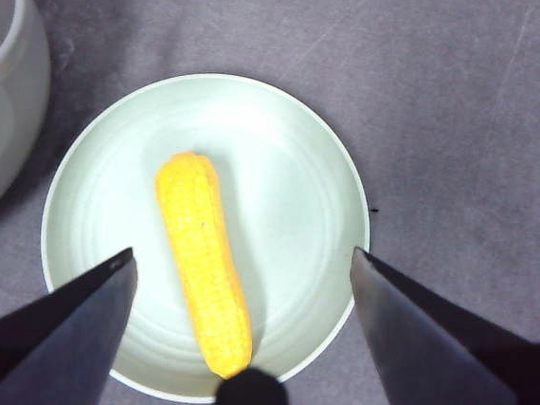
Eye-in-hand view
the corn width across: 3.3 centimetres
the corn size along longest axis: 13.2 centimetres
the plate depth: 28.9 centimetres
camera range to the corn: 24.6 centimetres
